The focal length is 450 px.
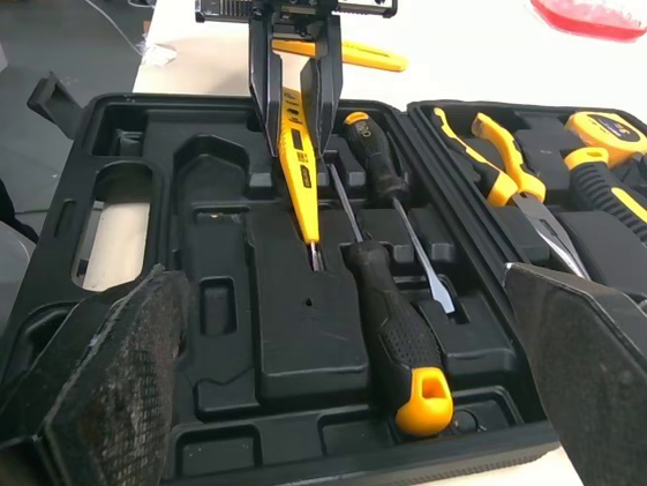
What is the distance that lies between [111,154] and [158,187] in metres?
0.061

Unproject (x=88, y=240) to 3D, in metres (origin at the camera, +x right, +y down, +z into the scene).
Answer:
(-0.101, -0.001, 0.193)

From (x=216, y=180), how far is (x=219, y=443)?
14.2 centimetres

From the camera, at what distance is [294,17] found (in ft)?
0.765

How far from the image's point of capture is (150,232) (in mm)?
193

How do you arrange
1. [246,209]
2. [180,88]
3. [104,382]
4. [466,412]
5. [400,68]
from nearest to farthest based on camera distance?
[104,382] < [466,412] < [246,209] < [180,88] < [400,68]

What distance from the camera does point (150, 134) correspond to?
0.253 m

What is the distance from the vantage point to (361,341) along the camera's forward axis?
6.82 inches

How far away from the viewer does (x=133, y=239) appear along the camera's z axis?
0.216 meters

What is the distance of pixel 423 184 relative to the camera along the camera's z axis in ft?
0.811

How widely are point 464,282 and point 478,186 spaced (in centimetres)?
7.4

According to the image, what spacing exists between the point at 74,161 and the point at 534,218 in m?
0.233

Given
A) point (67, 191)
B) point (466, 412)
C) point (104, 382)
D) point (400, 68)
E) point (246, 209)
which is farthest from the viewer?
point (400, 68)

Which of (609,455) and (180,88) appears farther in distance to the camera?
(180,88)

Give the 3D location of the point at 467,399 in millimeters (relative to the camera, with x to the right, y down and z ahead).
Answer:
(55, 60, 174)

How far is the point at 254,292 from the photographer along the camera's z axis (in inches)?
7.38

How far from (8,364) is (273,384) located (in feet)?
0.273

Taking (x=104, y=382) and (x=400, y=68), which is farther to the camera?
(x=400, y=68)

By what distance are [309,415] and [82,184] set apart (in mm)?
144

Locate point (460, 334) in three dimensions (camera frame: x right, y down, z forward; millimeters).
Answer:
(54, 36, 181)

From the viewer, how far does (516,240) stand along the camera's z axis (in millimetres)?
224

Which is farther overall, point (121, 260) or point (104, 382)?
point (121, 260)

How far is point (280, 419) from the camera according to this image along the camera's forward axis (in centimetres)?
15.6
